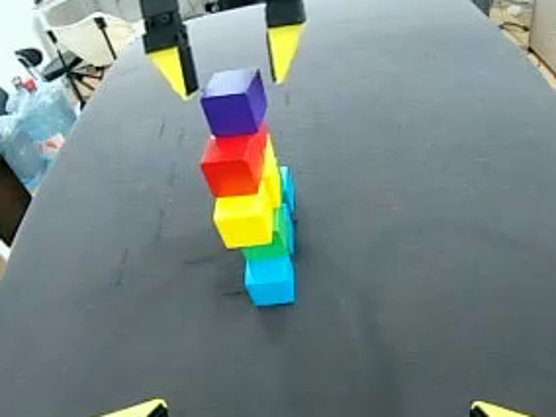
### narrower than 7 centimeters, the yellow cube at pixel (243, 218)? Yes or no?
Yes.

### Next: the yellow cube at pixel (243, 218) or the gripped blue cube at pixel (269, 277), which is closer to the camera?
The yellow cube.

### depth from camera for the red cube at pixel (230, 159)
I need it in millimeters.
236 millimeters.

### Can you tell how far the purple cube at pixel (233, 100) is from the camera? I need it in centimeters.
22.5 centimeters.

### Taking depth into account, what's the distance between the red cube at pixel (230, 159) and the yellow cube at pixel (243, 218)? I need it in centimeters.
3.7 centimeters.

